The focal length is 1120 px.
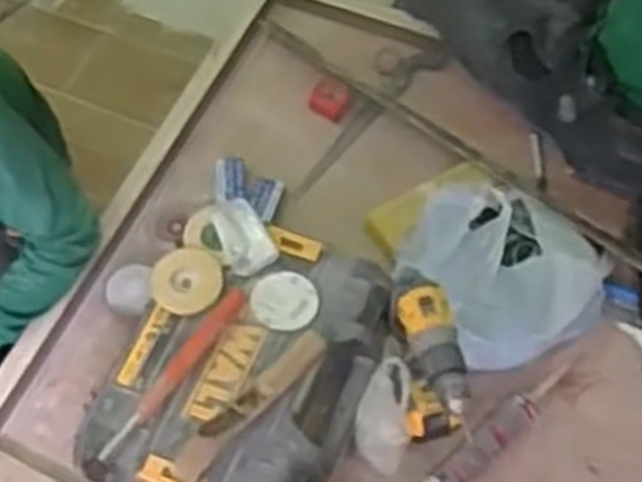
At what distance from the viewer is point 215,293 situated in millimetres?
1582

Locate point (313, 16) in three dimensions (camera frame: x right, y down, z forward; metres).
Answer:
(-0.014, -0.409, 2.026)

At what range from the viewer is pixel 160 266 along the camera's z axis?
1.60m

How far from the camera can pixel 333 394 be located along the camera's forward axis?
1606 mm

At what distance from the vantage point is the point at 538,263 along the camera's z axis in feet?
5.34

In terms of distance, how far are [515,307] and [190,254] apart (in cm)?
46.9

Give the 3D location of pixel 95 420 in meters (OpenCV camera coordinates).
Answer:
(-0.303, 0.242, 1.493)

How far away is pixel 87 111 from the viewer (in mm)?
2380

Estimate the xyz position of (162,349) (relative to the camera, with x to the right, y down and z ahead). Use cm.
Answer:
(-22.1, 15.1, 154.9)

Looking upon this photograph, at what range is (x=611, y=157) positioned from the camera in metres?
1.63

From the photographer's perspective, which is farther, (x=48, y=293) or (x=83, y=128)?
(x=83, y=128)

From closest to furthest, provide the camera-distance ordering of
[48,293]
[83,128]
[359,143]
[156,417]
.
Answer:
1. [156,417]
2. [48,293]
3. [359,143]
4. [83,128]

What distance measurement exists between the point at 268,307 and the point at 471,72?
580mm

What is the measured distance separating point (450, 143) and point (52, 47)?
1124 millimetres

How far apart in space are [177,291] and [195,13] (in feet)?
3.89

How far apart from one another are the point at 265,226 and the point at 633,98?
0.54 meters

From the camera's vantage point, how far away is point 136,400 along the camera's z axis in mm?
1508

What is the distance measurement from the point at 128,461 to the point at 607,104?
2.691ft

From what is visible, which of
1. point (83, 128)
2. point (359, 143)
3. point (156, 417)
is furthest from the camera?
point (83, 128)

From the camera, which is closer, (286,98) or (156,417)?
(156,417)

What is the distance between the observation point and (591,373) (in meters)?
1.65

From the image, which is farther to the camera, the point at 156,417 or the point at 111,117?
the point at 111,117

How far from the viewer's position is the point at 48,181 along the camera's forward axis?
1.59 metres
